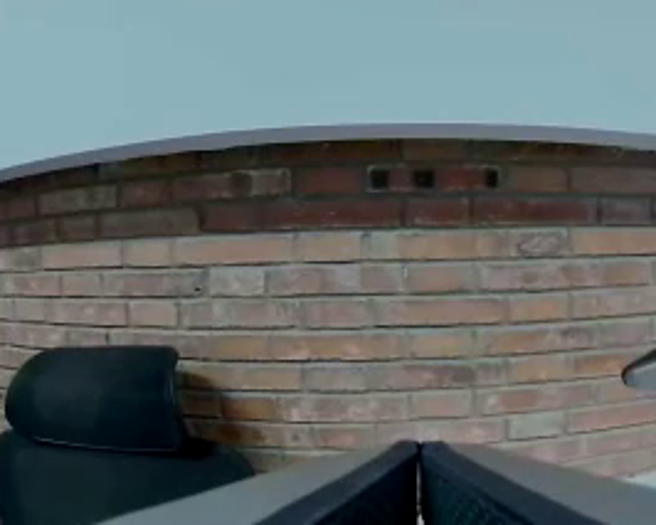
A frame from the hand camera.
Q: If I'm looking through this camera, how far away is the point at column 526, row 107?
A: 442 mm, roughly.
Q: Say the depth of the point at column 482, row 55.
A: It's 449 mm away.
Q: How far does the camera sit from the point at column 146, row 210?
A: 709 mm, roughly.
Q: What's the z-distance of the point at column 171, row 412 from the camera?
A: Roughly 532 mm.
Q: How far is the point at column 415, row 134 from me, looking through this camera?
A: Roughly 533 mm from the viewpoint.
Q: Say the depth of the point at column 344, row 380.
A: About 660 mm.
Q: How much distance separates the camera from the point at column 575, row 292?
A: Depth: 575 mm.
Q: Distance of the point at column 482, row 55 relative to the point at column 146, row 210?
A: Looks like 645 mm.
